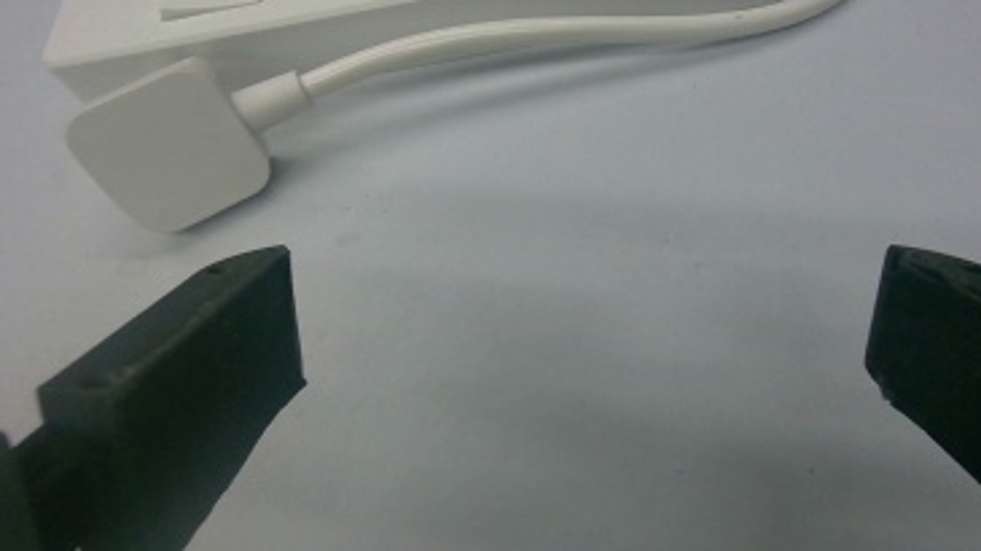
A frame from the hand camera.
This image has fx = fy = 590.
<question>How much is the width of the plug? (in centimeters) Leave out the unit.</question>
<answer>3.7</answer>
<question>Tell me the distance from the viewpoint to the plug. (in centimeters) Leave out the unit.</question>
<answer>13.9</answer>
